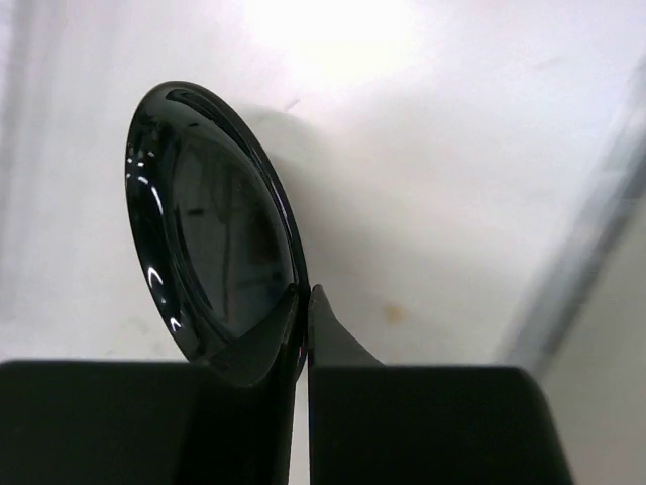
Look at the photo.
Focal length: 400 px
How far away from the viewer does the surface at 41,29 sit?
Approximately 241 millimeters
Estimate the distance that separates the surface at 204,411 and the surface at 148,19.
Approximately 269 millimeters
Judging from the image, how far is the surface at 41,29 from the surface at 119,312?
Approximately 187 millimeters
How far from the camera would you say the surface at 148,19 is?
Approximately 235 millimeters
From the camera, how far is the surface at 7,322?
Approximately 289 millimeters
what depth is the surface at 454,28 at
Approximately 225 millimeters
Quick one: depth of the surface at 370,318?
Approximately 267 millimeters
